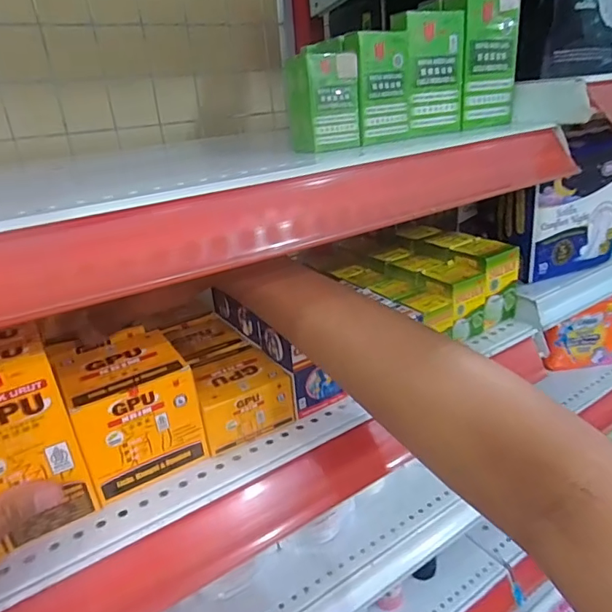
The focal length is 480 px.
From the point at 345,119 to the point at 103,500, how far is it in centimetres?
29.0

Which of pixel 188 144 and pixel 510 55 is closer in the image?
pixel 510 55

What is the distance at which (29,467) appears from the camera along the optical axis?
10.14 inches

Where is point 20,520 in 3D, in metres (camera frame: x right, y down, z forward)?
(-0.147, 0.111, 0.247)

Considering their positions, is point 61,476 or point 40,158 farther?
point 40,158

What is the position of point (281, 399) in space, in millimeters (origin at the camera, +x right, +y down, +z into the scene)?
(-17, 65, 335)

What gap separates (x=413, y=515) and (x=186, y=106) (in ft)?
1.71

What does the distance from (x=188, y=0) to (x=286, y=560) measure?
23.26 inches

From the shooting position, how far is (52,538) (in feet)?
0.89

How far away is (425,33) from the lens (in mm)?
342

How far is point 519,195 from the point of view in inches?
18.03

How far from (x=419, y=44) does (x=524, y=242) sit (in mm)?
223

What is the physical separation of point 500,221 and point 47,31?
487mm

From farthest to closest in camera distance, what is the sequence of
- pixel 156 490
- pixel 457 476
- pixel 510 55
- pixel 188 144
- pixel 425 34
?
1. pixel 188 144
2. pixel 510 55
3. pixel 425 34
4. pixel 156 490
5. pixel 457 476

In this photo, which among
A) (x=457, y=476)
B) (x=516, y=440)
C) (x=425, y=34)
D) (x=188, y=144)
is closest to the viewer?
(x=516, y=440)

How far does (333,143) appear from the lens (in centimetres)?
33.1

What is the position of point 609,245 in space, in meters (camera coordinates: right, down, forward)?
(0.316, -0.063, 0.500)

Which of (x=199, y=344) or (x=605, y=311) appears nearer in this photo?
(x=199, y=344)

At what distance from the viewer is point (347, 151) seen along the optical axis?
0.34 meters

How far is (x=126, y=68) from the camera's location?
521 millimetres

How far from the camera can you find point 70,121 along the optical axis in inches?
19.98

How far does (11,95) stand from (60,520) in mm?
412

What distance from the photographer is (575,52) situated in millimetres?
432
